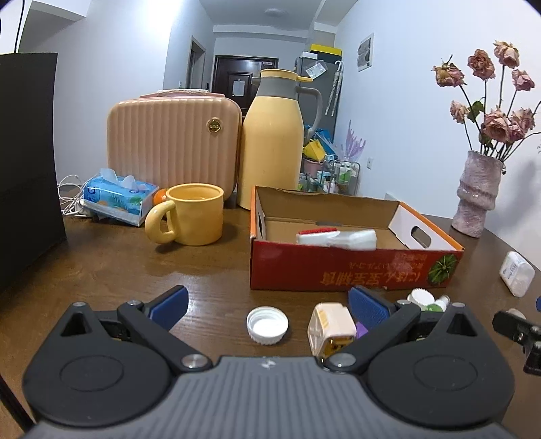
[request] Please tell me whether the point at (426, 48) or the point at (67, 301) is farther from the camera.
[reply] point at (426, 48)
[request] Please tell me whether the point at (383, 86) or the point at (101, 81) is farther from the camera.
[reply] point at (101, 81)
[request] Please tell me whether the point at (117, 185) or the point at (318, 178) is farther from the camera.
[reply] point at (318, 178)
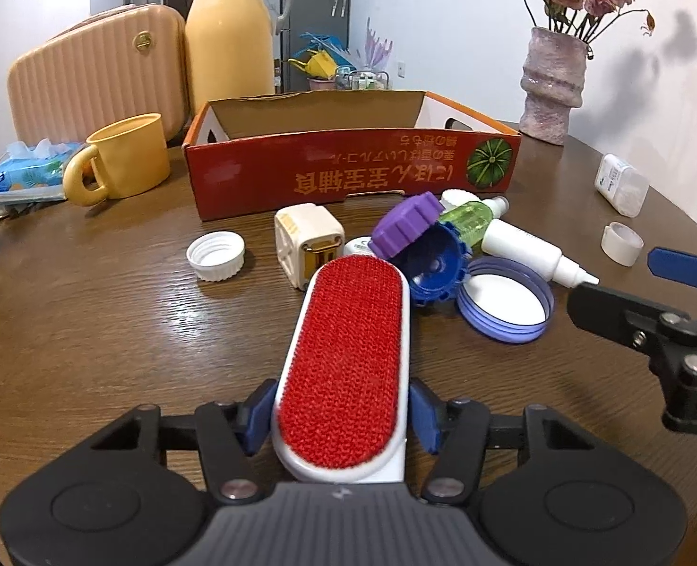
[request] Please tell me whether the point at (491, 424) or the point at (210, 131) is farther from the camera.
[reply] point at (210, 131)
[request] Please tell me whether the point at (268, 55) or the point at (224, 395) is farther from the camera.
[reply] point at (268, 55)
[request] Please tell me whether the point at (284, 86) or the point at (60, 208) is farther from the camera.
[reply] point at (284, 86)
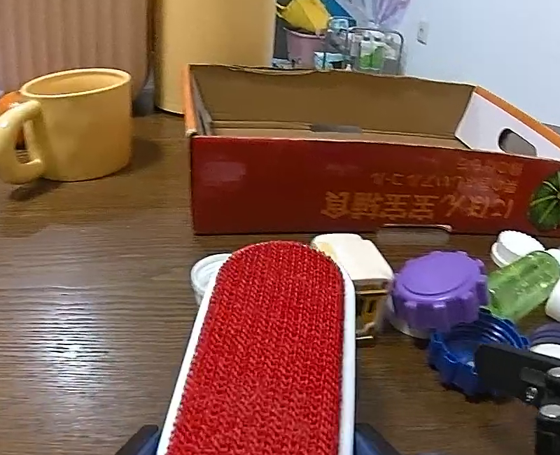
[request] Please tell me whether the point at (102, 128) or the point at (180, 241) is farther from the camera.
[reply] point at (102, 128)
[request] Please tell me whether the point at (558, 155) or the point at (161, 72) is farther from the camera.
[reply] point at (161, 72)
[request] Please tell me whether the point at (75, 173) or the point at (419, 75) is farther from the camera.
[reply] point at (419, 75)
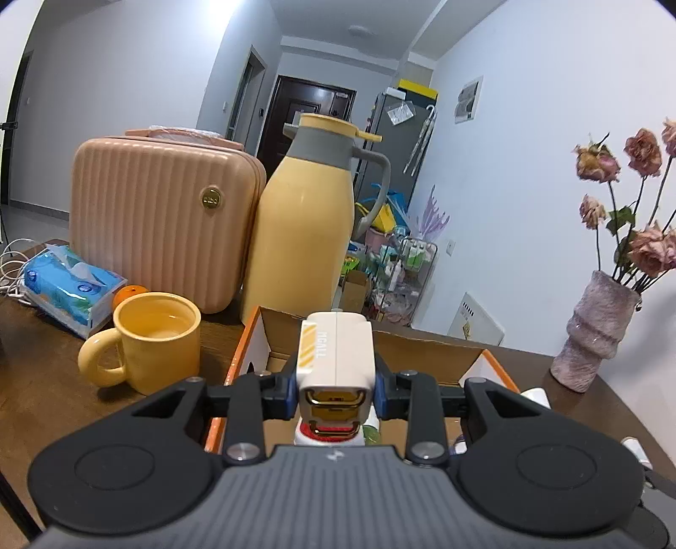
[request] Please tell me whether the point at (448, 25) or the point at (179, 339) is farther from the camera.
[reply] point at (448, 25)
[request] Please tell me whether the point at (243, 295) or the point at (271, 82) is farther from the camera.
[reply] point at (271, 82)
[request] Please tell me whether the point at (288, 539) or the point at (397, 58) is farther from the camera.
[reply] point at (397, 58)
